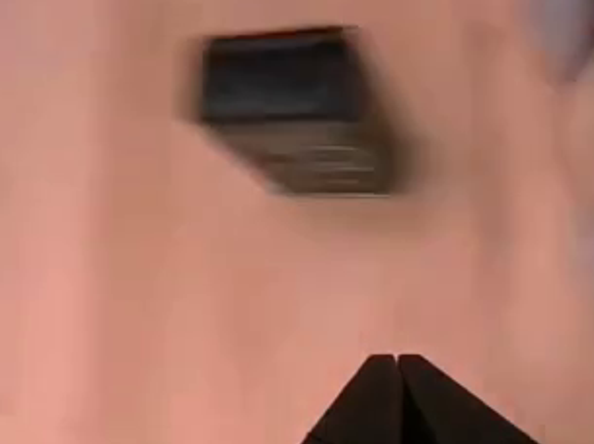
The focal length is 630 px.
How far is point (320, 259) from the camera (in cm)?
27.5
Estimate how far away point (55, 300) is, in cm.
31.6
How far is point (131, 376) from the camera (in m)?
0.29
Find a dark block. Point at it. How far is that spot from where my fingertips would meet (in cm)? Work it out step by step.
Where the fingertips would meet: at (391, 392), depth ≈ 11.0 cm
Dark block: at (291, 108), depth ≈ 19.9 cm
Forward = object depth - fingertip depth = 19.9 - 11.0 = 8.9 cm
Right of the fingertips ≈ -2.3 cm
Down from the fingertips ≈ -7.4 cm
Total distance = √(forward² + right² + down²) = √(8.9² + (-2.3)² + (-7.4)²) = 11.8 cm
